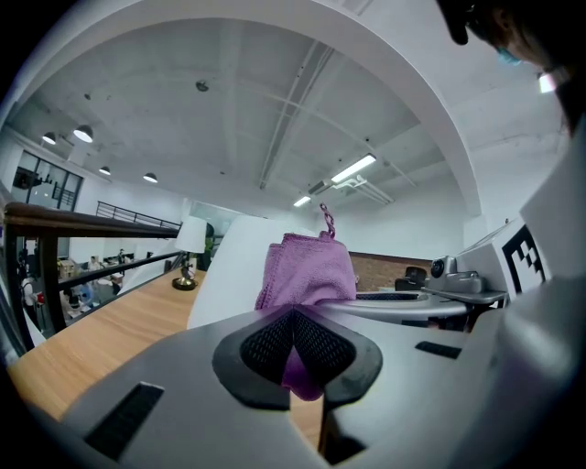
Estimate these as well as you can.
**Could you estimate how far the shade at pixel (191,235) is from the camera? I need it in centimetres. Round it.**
Somewhere near 61 cm.

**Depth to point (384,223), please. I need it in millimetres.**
Around 3264 mm.

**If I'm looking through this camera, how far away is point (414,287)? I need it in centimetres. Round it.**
Somewhere near 137 cm.

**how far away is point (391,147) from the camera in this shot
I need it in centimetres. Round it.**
208 cm or so.

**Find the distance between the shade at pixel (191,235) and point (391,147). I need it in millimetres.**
approx 3321 mm

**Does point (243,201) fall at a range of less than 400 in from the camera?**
yep

